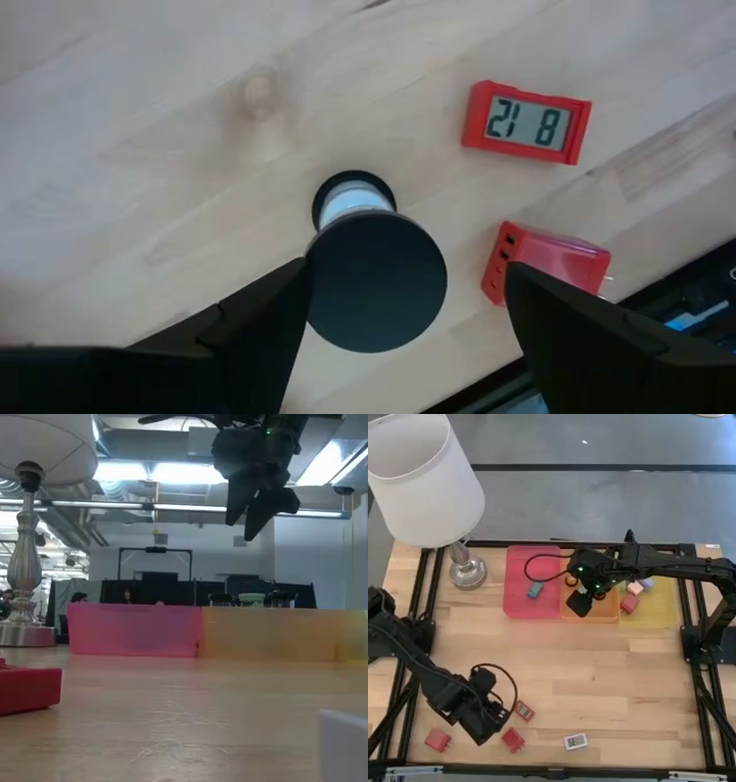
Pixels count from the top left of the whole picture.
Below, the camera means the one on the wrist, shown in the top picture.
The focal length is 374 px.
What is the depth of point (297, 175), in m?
0.199
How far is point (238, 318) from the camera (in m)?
0.069
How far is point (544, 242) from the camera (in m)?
0.198
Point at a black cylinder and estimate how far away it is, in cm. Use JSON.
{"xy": [377, 282], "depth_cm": 11.1}
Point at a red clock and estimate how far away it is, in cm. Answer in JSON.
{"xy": [528, 122], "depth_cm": 19.5}
